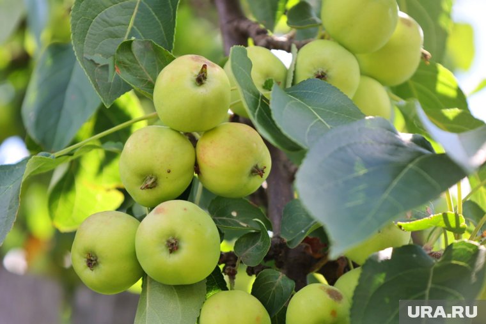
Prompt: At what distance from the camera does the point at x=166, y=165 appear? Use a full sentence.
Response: The distance between the lens and the point at x=166, y=165 is 51.8 cm.

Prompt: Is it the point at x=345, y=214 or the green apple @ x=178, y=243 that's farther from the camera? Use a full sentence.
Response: Of the pair the point at x=345, y=214 and the green apple @ x=178, y=243, the one farther out is the green apple @ x=178, y=243.

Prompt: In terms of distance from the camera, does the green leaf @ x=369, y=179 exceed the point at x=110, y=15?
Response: no

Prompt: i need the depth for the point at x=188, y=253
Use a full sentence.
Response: Judging by eye, the point at x=188, y=253 is 49.6 cm from the camera.

